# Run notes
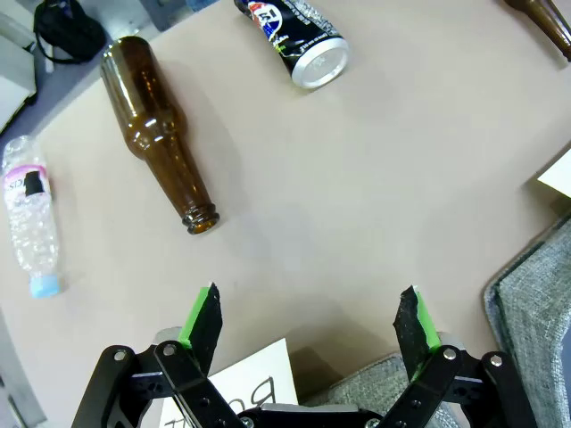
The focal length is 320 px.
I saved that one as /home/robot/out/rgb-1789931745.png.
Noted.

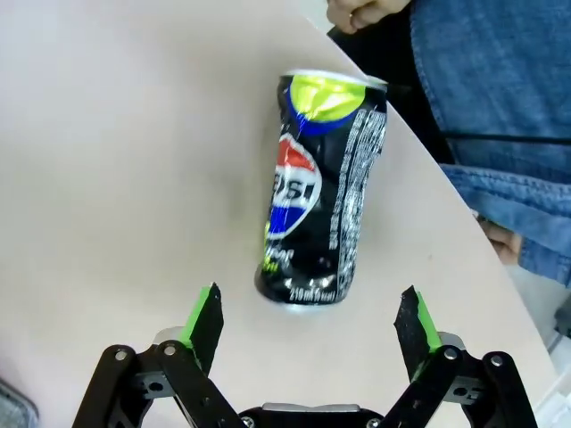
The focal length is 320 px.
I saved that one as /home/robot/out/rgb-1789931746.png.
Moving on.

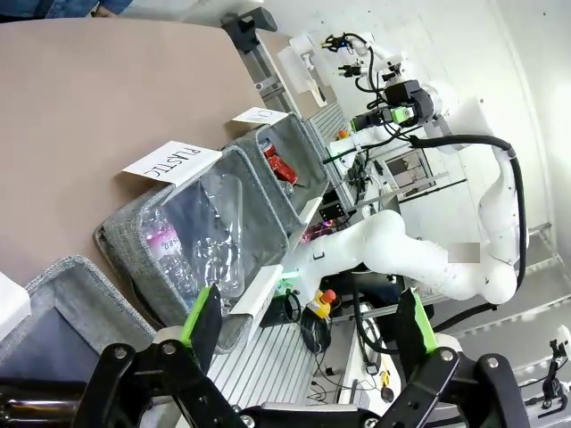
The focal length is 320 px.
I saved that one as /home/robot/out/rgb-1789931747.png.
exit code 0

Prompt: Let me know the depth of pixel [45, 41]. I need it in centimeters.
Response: 34.2 centimetres

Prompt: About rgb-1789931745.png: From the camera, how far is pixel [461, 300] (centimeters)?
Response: 21.8 centimetres

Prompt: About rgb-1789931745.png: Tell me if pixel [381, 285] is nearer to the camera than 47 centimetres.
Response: yes

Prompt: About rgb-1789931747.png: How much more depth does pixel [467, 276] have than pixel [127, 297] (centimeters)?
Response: 29.2 centimetres

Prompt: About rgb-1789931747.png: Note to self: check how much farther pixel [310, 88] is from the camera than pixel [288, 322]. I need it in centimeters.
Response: 109.5 centimetres

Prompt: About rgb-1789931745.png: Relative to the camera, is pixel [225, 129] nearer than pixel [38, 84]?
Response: yes

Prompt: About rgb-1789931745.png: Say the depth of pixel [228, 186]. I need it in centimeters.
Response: 25.3 centimetres

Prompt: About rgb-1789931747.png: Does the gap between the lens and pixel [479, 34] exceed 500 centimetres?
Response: no

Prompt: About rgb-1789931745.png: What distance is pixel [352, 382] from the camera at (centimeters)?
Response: 20.9 centimetres

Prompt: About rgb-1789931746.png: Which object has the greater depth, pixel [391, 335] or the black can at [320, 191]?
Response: pixel [391, 335]

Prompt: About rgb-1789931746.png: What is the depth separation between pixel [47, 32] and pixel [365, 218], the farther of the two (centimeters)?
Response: 7.7 centimetres

